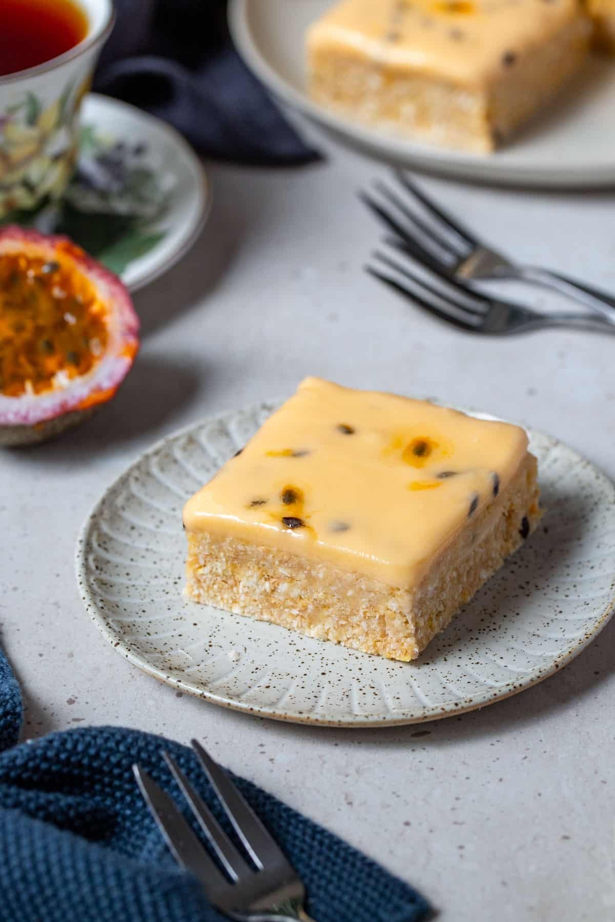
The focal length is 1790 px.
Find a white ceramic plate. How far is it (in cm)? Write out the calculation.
Position in the image: (171, 163)
Endpoints: (132, 106), (181, 255)
Size in pixels = sqrt((181 - 132)**2 + (255 - 106)**2) = 157 px
Physical size ~ 5.3 cm
Distance = focal length * physical size / size in pixels = 1790 * 5.3 / 157 = 60.4 cm
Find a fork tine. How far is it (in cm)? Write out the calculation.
Position in the image: (242, 815)
Endpoints: (192, 739), (293, 873)
Size in pixels = sqrt((293 - 192)**2 + (873 - 739)**2) = 168 px
Physical size ~ 3.6 cm
Distance = focal length * physical size / size in pixels = 1790 * 3.6 / 168 = 38.4 cm
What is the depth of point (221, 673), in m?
0.413
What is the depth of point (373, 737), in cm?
41.0
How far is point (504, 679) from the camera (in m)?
0.405
